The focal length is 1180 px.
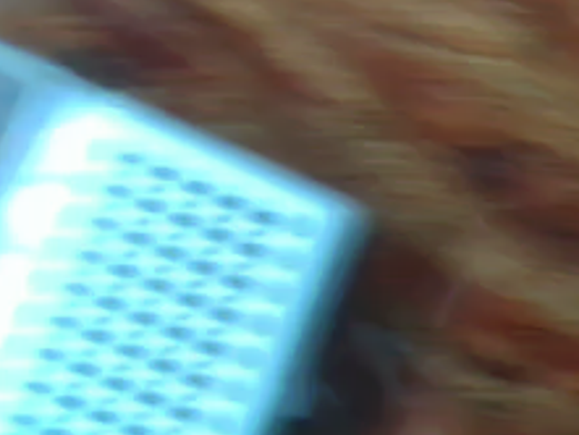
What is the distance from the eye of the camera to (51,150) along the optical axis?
0.362 meters

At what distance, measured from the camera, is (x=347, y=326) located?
0.407 meters

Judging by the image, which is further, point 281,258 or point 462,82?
point 462,82

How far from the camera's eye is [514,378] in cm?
39.9

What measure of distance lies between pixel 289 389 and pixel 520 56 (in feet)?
0.455

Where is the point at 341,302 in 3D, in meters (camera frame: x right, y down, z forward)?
(0.018, 0.029, 0.408)

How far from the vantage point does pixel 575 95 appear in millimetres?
394

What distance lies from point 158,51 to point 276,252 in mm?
101

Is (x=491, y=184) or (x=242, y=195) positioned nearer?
(x=242, y=195)

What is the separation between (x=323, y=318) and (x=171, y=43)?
0.354 ft

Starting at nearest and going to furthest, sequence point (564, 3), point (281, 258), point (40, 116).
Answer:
1. point (281, 258)
2. point (564, 3)
3. point (40, 116)

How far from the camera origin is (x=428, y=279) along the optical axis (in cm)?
40.3

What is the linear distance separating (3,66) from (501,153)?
0.173 m

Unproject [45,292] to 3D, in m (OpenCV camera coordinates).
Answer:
(-0.070, 0.022, 0.362)

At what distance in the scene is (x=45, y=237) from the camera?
0.362m

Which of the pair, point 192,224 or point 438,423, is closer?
point 192,224

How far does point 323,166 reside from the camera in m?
0.408

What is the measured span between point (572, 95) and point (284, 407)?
0.145 m

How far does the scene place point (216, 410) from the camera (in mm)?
355

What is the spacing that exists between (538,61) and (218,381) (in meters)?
0.152

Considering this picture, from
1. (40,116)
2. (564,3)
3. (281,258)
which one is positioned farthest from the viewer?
(40,116)

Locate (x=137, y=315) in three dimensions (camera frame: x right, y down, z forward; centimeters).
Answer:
(-4.4, 2.9, 35.9)

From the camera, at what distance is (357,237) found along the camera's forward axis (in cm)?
40.7
